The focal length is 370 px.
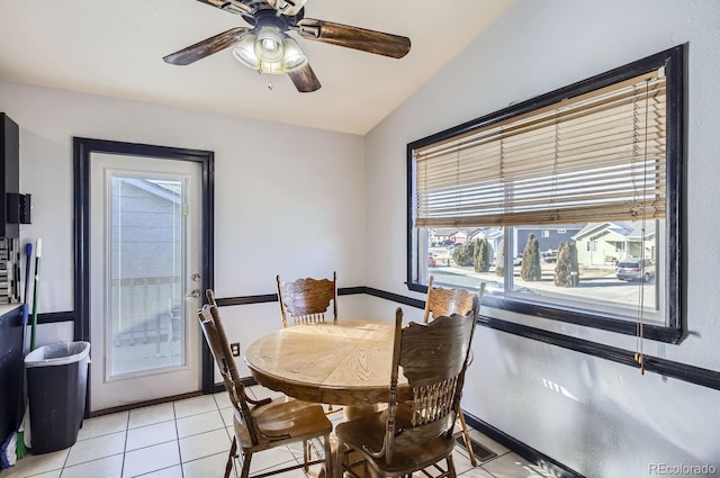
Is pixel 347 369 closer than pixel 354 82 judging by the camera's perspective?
Yes

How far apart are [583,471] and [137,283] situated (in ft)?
10.4

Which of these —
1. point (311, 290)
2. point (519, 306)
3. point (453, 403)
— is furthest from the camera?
point (311, 290)

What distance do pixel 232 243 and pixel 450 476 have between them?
2.38m

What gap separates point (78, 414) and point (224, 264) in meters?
1.36

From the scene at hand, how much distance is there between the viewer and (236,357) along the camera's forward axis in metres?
3.20

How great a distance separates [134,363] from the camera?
9.52 ft

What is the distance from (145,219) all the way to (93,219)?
13.0 inches

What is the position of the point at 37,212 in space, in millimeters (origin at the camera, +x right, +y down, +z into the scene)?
(-2201, -184, 2539)

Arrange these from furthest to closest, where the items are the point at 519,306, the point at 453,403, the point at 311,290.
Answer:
the point at 311,290 > the point at 519,306 > the point at 453,403

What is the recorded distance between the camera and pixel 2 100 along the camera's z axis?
2.46 metres

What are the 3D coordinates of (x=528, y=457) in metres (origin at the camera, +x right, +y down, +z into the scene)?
(0.98, 1.27, 2.17)

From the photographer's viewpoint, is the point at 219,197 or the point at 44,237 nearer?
the point at 44,237

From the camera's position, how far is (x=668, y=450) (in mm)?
1573

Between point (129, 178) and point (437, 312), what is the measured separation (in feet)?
8.22

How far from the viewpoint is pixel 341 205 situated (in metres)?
3.71

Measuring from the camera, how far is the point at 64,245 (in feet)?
8.60

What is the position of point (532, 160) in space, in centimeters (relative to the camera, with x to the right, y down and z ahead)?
(100, -46, 216)

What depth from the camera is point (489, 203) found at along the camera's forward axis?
245cm

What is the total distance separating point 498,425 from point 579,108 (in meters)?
1.94

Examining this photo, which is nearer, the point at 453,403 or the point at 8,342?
the point at 453,403

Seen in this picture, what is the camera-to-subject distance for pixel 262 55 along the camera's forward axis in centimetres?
168

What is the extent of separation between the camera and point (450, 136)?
2.71 m
